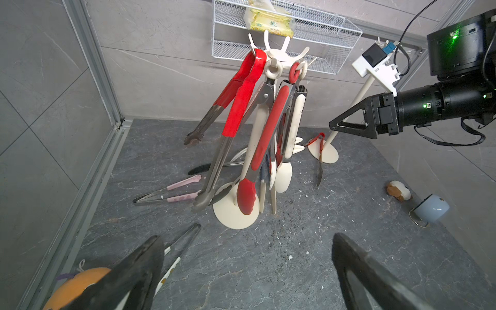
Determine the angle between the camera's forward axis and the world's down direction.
~44°
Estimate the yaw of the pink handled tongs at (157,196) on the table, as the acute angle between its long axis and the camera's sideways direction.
~31°
